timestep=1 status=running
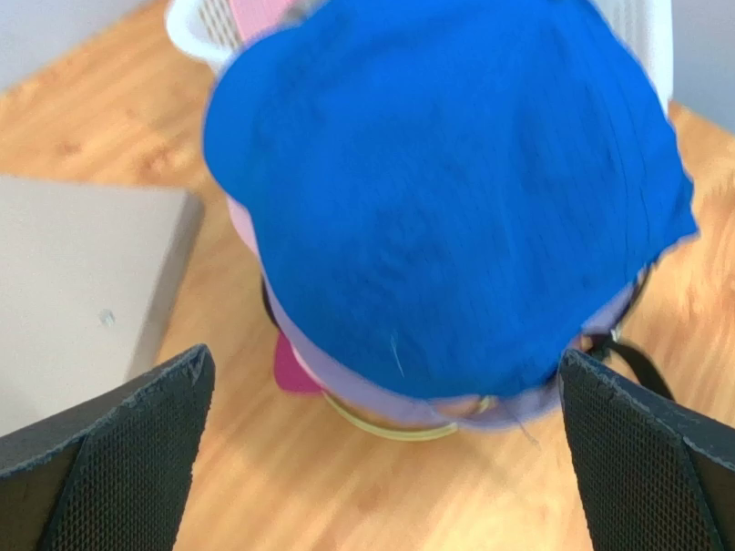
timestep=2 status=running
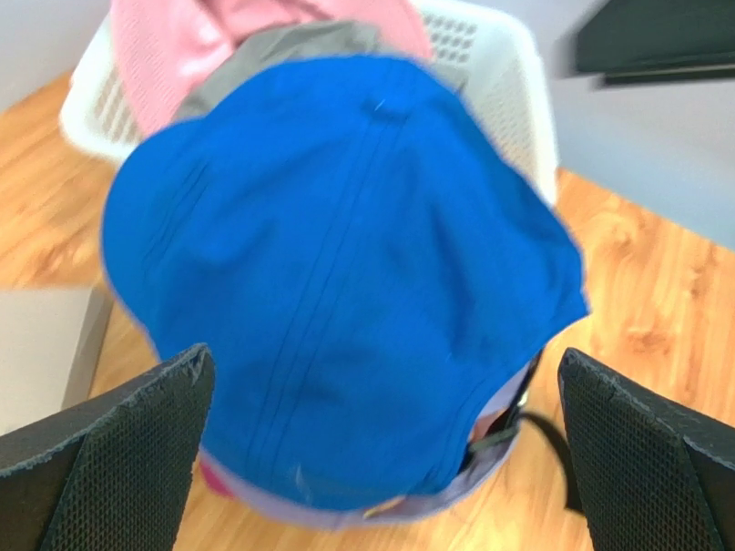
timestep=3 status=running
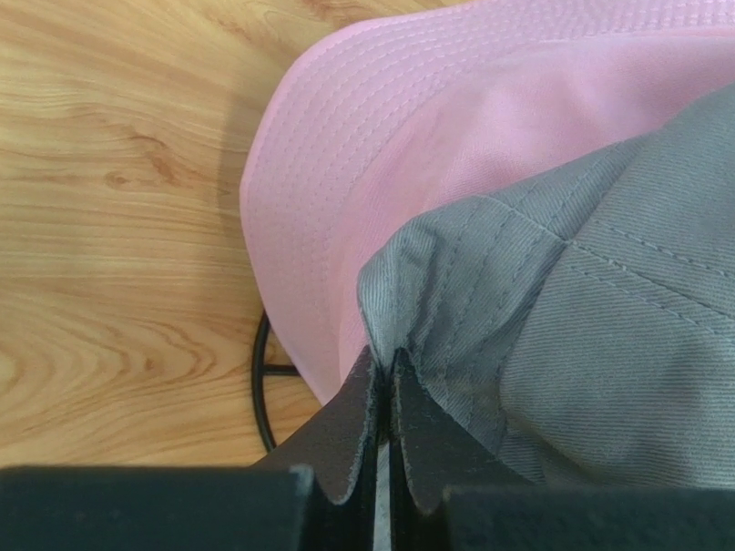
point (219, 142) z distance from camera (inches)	10.5
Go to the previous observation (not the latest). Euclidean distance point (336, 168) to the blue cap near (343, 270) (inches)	1.5
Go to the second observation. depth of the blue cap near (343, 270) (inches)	8.4
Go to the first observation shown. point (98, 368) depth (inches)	14.7
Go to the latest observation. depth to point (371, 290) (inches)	5.2
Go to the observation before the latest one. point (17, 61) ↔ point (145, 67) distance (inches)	5.4
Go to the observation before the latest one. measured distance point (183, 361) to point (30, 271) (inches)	14.8
